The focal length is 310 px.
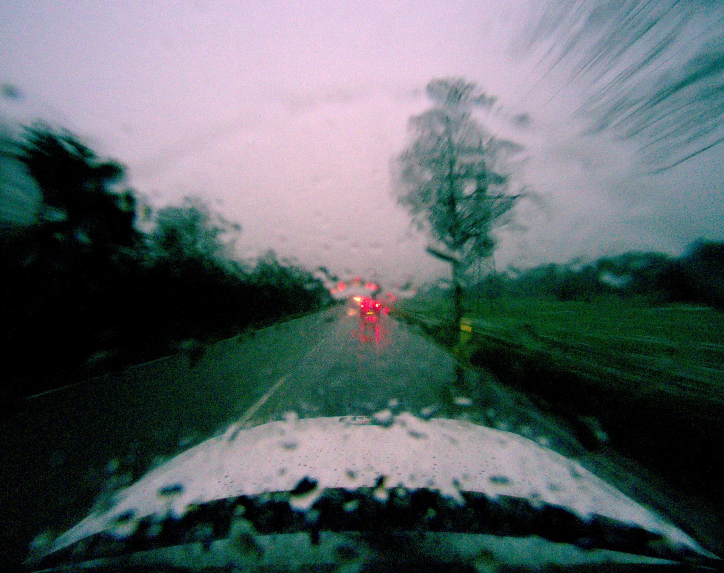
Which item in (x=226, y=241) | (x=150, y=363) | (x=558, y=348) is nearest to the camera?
(x=150, y=363)

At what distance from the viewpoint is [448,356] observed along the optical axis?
8342mm

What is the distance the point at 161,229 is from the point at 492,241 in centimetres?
2033

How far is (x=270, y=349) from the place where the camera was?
946 centimetres

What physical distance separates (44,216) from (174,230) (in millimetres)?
9370

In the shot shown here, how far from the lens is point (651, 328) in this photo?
25975 mm

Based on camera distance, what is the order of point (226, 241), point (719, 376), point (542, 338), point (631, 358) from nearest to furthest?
point (719, 376) < point (631, 358) < point (542, 338) < point (226, 241)

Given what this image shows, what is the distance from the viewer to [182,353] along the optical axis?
9.15 metres

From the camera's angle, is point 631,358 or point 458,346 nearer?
point 458,346

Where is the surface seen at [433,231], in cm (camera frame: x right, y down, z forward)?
(400, -300, 1764)

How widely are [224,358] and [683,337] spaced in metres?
27.4

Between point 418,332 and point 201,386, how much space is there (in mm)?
10684

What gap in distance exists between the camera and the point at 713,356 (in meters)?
14.2

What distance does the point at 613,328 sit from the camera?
26.5 m

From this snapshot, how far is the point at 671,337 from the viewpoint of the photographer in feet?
68.7

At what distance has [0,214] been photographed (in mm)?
12488

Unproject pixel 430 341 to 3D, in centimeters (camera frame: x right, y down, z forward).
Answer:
(255, 202, 1152)

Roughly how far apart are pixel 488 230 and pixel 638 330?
18.2 metres

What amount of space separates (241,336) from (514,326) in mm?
26915

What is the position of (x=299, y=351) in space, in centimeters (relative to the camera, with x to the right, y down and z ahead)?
(-190, 198, 941)

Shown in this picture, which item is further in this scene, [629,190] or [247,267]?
[247,267]

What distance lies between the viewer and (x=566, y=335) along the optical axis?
2227 cm
